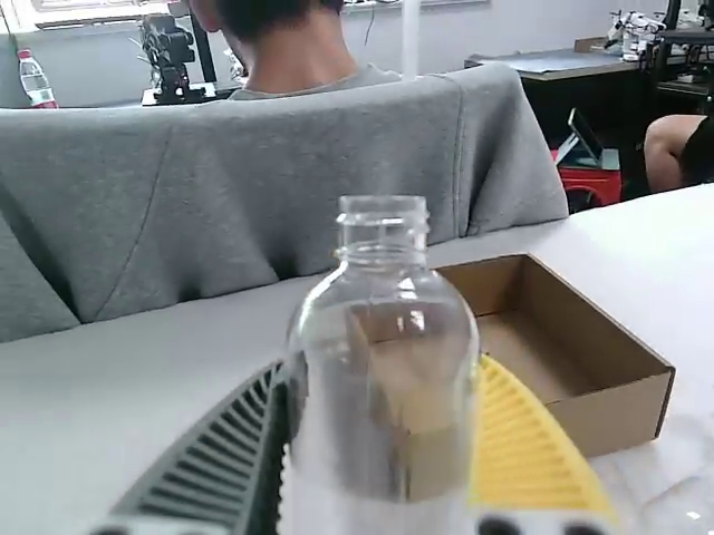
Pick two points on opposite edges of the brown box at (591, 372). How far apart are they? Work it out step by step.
Physical size ≈ 16.6 cm
Endpoints: (484, 262), (654, 437)
Size in pixels = √((654 - 484)² + (437 - 262)²) = 244 px
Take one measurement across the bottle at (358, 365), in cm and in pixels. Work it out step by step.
Physical size ≈ 4.2 cm
Endpoints: (286, 365), (474, 365)
Size in pixels = 474 - 286 = 188 px
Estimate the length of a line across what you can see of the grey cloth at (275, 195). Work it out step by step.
Physical size ≈ 49.7 cm
Endpoints: (12, 220), (556, 170)
Size in pixels = √((556 - 12)² + (220 - 170)²) = 546 px
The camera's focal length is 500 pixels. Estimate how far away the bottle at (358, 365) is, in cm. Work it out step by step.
Depth = focal length × physical size / size in pixels = 500 × 4.2 / 188 = 11.2 cm
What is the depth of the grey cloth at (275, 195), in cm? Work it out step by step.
Depth = focal length × physical size / size in pixels = 500 × 49.7 / 546 = 45.5 cm
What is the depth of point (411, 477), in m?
0.106
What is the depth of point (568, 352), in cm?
36.2
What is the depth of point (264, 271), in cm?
48.5
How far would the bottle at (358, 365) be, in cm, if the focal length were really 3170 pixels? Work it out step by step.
Depth = focal length × physical size / size in pixels = 3170 × 4.2 / 188 = 70.8 cm
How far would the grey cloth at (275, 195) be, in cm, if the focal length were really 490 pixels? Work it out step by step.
Depth = focal length × physical size / size in pixels = 490 × 49.7 / 546 = 44.6 cm
